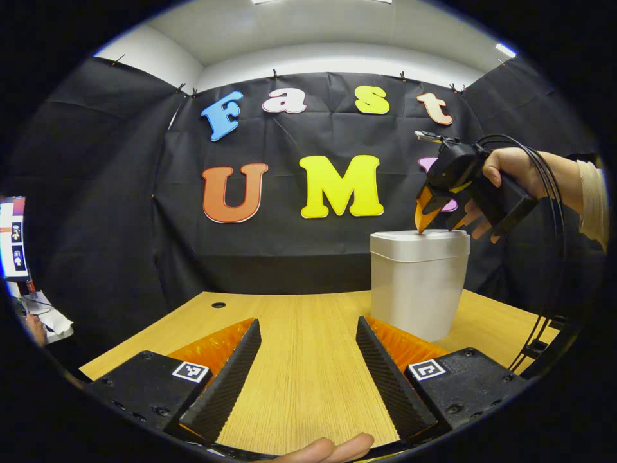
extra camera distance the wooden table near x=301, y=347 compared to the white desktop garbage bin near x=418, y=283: 61 mm
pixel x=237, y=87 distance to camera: 813 mm
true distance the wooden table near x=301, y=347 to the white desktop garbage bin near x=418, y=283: 279 mm
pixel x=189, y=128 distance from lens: 776 mm
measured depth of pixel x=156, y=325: 385 mm
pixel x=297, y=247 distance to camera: 787 mm
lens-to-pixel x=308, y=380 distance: 257 mm
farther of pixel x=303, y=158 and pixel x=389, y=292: Pixel x=303, y=158
